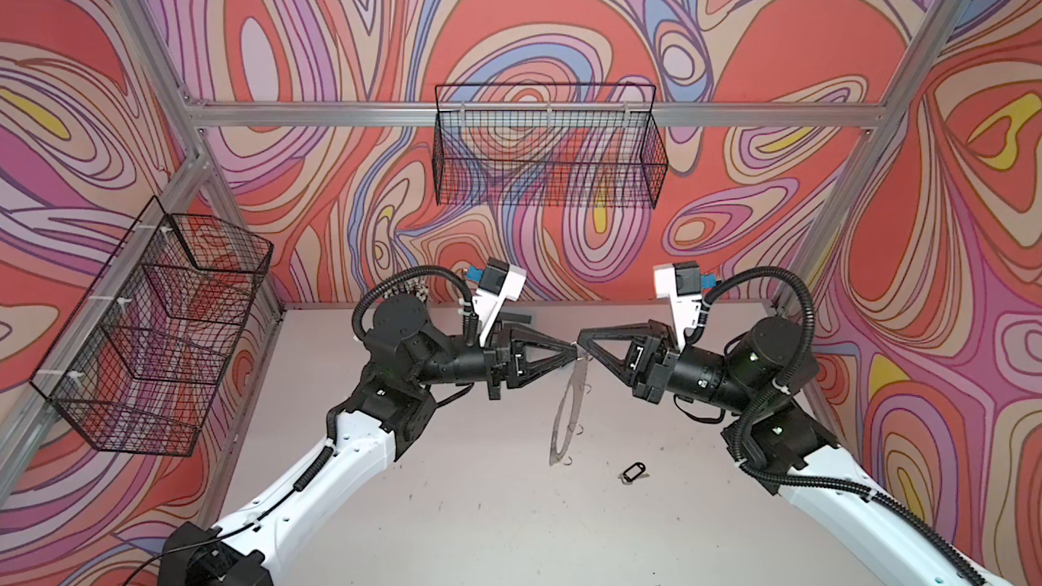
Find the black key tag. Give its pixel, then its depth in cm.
(631, 473), 96.3 cm
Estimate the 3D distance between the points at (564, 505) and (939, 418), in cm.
60.4
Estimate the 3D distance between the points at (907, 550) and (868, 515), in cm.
3.7
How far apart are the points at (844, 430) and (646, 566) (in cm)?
55.4
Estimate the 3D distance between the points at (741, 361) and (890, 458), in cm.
64.1
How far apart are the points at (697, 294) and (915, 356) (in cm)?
57.8
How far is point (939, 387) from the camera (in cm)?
83.1
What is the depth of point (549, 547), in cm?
88.4
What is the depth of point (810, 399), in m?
1.104
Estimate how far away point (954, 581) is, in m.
0.427
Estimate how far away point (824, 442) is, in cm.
53.1
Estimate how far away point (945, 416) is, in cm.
82.0
